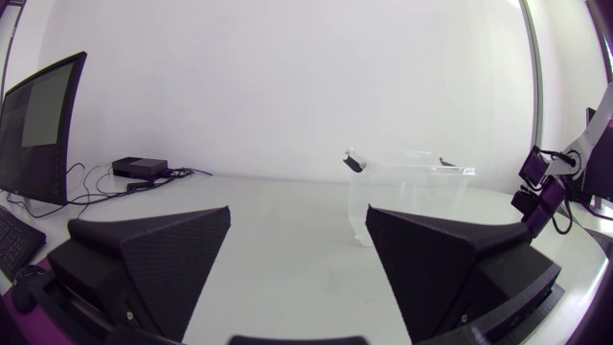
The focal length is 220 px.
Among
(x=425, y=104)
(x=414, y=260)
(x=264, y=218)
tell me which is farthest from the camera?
(x=425, y=104)

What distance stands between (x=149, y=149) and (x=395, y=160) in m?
0.95

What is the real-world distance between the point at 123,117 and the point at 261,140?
698 millimetres

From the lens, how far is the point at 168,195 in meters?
0.58

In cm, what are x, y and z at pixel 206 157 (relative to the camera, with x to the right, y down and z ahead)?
(-35.8, 0.5, 80.3)

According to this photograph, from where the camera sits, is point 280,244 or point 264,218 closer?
point 280,244

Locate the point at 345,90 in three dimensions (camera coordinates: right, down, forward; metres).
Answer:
(0.173, -0.238, 0.747)

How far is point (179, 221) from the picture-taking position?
63 millimetres

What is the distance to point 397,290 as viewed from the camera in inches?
2.83

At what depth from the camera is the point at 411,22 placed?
2.222ft

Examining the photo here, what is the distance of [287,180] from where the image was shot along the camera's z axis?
0.81 m

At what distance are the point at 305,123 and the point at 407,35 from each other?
0.56 metres

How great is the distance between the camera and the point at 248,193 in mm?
667

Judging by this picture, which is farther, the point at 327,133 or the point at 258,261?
the point at 327,133

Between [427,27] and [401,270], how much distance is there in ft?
3.24

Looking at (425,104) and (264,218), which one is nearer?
(264,218)

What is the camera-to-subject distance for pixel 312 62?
728 mm

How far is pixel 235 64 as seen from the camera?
2.397 feet

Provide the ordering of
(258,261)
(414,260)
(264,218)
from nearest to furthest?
1. (414,260)
2. (258,261)
3. (264,218)

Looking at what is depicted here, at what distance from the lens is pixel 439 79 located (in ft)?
2.38

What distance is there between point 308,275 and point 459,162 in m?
0.89

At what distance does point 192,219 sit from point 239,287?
277 mm

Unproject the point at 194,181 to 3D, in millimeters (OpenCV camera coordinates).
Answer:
(-373, 92, 725)
